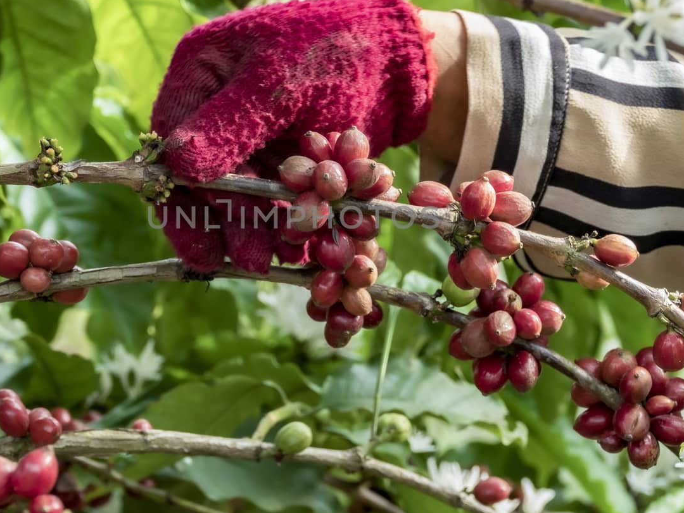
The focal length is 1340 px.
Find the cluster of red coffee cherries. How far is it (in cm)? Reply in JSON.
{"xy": [337, 230], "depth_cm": 44.2}
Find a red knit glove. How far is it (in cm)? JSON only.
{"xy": [278, 102], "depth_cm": 45.3}
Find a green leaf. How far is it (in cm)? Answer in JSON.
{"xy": [39, 40], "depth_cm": 61.1}
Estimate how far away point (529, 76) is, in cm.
49.4
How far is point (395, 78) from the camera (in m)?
0.49
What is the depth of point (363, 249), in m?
0.45
